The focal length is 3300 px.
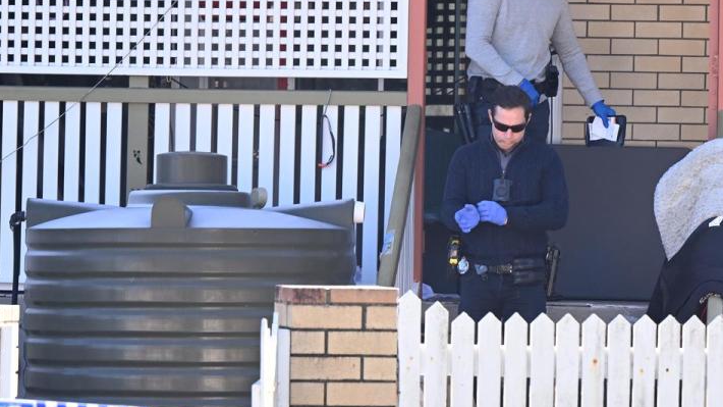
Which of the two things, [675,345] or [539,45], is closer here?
[675,345]

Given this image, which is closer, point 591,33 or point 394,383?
point 394,383

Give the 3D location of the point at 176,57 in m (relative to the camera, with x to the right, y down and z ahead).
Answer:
(-1.02, -0.80, 18.15)

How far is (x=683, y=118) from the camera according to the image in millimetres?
21156

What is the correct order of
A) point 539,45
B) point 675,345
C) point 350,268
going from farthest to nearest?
point 539,45
point 350,268
point 675,345

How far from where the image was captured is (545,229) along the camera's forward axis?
15.3 m

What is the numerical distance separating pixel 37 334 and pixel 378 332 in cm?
257

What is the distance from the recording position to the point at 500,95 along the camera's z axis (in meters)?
15.5

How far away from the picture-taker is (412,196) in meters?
17.6

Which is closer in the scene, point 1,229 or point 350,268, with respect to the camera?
point 350,268

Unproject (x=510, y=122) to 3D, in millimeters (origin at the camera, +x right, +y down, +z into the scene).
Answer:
(696, -375, 15405)

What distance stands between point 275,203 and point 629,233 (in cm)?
195

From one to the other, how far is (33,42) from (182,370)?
4.42 meters

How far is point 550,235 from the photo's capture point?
18112 millimetres

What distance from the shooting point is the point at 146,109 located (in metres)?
18.2

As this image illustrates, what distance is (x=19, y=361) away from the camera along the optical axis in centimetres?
1599

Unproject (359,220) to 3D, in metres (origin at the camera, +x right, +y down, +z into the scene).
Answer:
(-0.01, 0.08, 15.35)

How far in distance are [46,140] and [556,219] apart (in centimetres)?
396

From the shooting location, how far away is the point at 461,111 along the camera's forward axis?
732 inches

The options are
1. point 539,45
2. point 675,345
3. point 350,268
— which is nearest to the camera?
point 675,345

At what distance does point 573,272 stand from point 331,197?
1.40 m

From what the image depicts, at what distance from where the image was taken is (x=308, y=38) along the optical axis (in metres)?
18.1

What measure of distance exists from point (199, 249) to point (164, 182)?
4.05 ft
